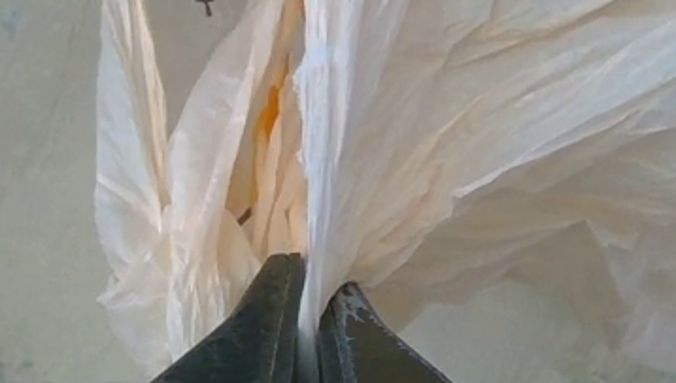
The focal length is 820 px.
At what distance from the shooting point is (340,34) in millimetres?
129

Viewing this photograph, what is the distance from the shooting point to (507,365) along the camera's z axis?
28.8 centimetres

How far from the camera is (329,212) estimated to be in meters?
0.126

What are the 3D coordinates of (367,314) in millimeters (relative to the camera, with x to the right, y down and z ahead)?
(4, 16, 111)

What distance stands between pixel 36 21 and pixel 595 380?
0.309 meters

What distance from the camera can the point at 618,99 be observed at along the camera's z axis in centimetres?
16.8

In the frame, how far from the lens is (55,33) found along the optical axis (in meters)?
0.401

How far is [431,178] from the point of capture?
0.154 m

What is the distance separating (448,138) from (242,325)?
0.066 m

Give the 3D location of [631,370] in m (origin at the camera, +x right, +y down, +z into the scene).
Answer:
(0.095, 0.057, 0.270)

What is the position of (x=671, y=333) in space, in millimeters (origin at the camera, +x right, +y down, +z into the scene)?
(101, 43, 253)

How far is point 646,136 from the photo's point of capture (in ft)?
0.574

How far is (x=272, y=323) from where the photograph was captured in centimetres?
10.6

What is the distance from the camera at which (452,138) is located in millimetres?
156
